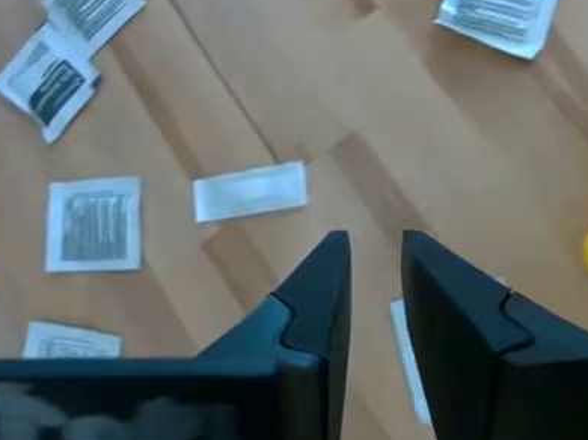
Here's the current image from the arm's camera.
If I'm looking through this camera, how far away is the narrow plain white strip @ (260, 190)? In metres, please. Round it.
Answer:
~0.25 metres
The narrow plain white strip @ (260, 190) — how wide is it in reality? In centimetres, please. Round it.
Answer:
~2 centimetres
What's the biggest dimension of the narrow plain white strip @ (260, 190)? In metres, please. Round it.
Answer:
~0.06 metres
